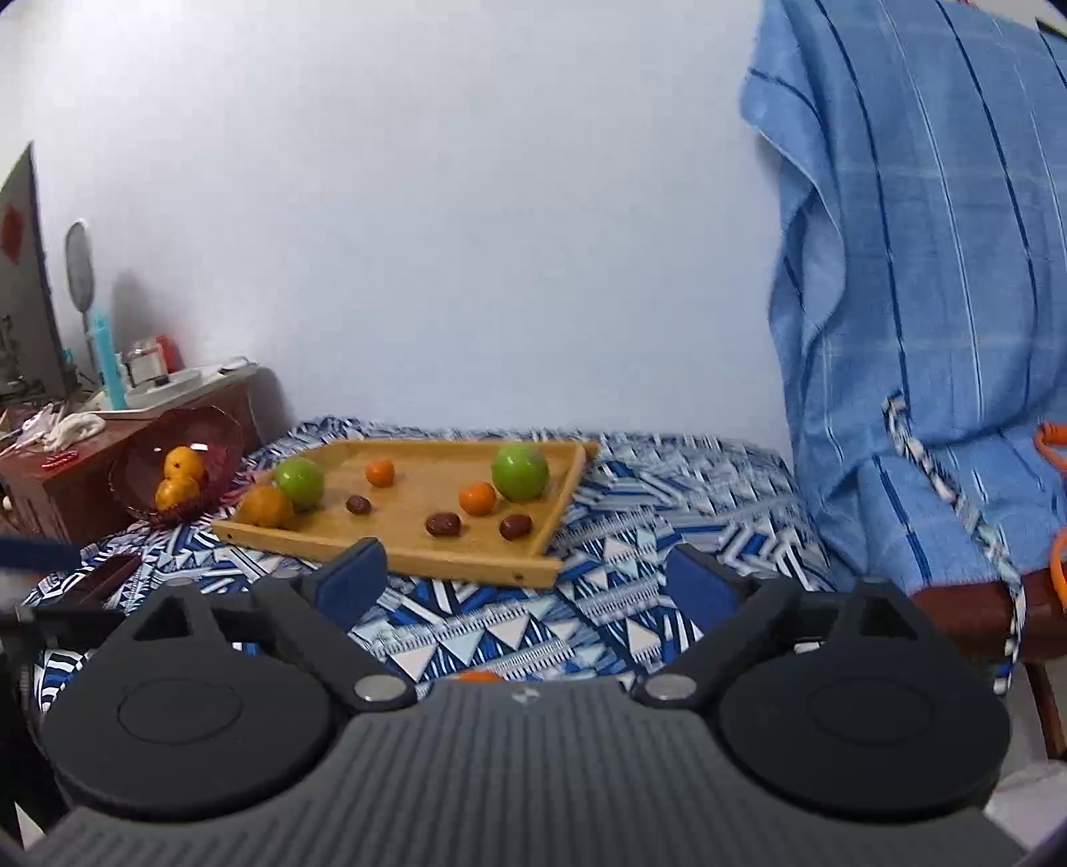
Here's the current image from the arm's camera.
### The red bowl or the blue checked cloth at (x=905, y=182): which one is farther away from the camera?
the red bowl

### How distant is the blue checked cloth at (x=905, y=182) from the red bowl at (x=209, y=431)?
1005 millimeters

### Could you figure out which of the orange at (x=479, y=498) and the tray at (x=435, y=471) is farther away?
the tray

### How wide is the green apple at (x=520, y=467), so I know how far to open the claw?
56 millimeters

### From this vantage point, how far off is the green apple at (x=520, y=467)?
473 millimeters

